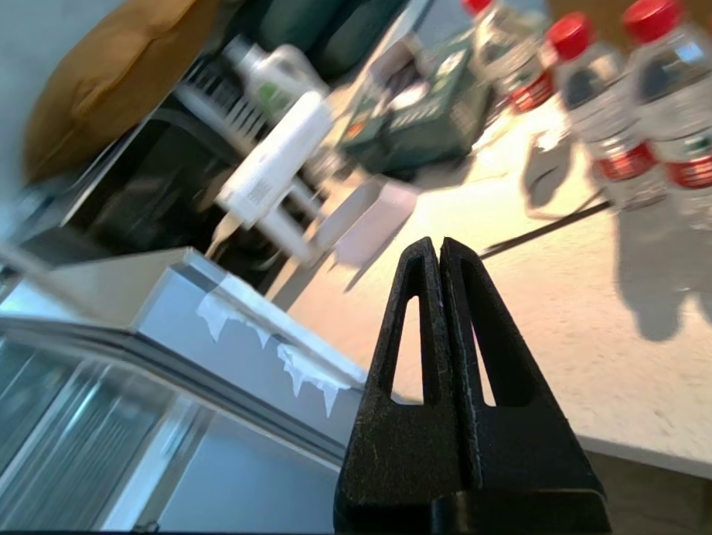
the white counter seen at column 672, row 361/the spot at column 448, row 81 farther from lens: the spot at column 448, row 81
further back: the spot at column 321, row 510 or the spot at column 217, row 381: the spot at column 321, row 510
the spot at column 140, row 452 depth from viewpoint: 881 millimetres
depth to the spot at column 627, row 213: 494 millimetres
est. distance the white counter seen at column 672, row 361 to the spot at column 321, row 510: 865 millimetres
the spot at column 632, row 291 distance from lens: 445 millimetres
